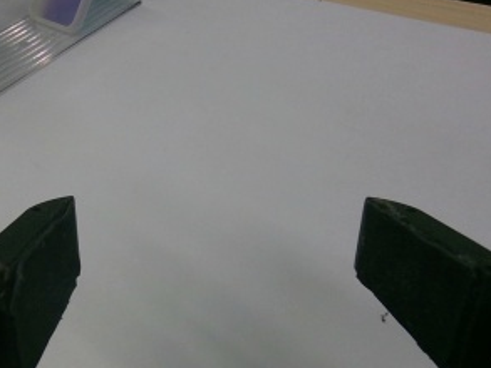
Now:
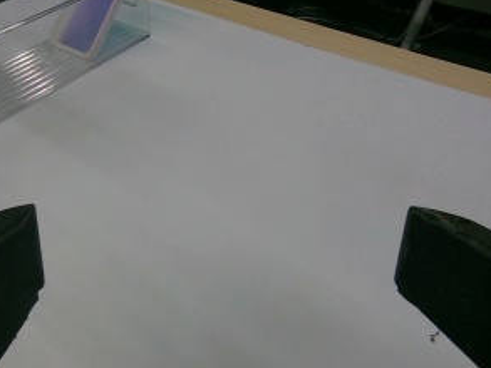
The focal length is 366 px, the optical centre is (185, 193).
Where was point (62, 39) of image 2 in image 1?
[44, 12]
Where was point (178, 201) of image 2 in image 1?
[179, 190]
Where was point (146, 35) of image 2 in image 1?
[137, 2]
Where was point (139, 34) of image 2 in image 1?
[129, 1]
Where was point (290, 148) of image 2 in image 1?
[308, 119]
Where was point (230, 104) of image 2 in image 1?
[235, 73]
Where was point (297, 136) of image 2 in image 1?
[315, 105]
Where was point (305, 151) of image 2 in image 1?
[326, 122]
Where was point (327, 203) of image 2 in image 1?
[356, 182]
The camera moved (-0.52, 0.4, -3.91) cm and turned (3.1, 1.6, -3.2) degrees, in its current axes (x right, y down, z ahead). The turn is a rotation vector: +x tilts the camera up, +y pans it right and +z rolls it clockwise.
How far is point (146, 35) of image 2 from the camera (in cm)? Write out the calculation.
In image 1: (137, 2)
Lens distortion: small
Corrected for the turn = (137, 2) rotated by (-3.1, -1.6, 3.2) degrees = (138, 23)
Disparity in y = 23 - 35 = -12 px
Pixels from centre = 23 - 193 = -170 px
Depth = (focal length · move down - pixels from centre · move ahead) / disparity = (366 · 0.4 - (-170) · (-3.91)) / (-12) = (146.4 - 664.7) / (-12) = -518.3 / (-12) = 43.2 cm
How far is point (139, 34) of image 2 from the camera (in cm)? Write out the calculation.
In image 1: (129, 1)
Lens distortion: small
Corrected for the turn = (129, 1) rotated by (-3.1, -1.6, 3.2) degrees = (130, 22)
Disparity in y = 22 - 34 = -12 px
Pixels from centre = 22 - 193 = -171 px
Depth = (focal length · move down - pixels from centre · move ahead) / disparity = (366 · 0.4 - (-171) · (-3.91)) / (-12) = (146.4 - 668.61) / (-12) = -522.21 / (-12) = 43.5 cm
